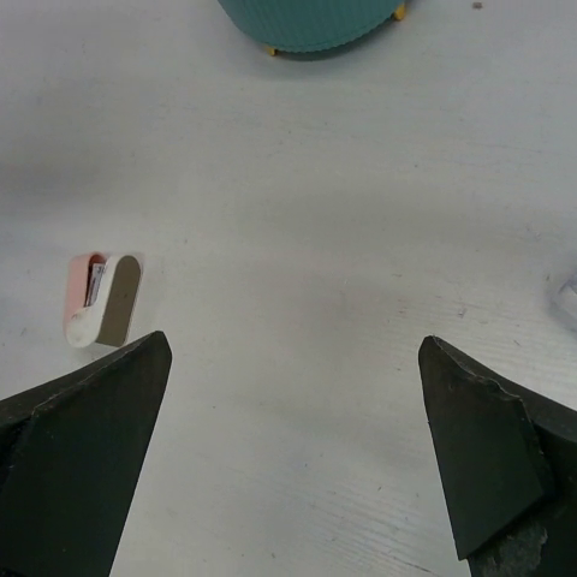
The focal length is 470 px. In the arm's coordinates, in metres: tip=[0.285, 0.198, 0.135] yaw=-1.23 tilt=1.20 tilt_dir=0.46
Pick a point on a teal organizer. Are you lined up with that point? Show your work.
Teal organizer: at (286, 24)
Where the gripper would land, going straight down: (366, 386)
Error right in the picture ≈ -0.031 m
Error up in the picture ≈ 0.205 m
Picture right, in the arm's axes = (cos(yaw), sin(yaw)) = (cos(-1.23), sin(-1.23)) = (0.334, -0.942)
Picture up, in the arm's axes = (-sin(yaw), cos(yaw)) = (0.942, 0.334)
Move = error right × picture right + error up × picture up = -0.031 × (0.334, -0.942) + 0.205 × (0.942, 0.334) = (0.183, 0.098) m
New position = tip + move = (0.285, 0.198) + (0.183, 0.098) = (0.468, 0.296) m
Length of the move = √(0.183² + 0.098²) = 0.208 m
Lined up (within 0.02 m)? 0.208 ≥ 0.02, so no
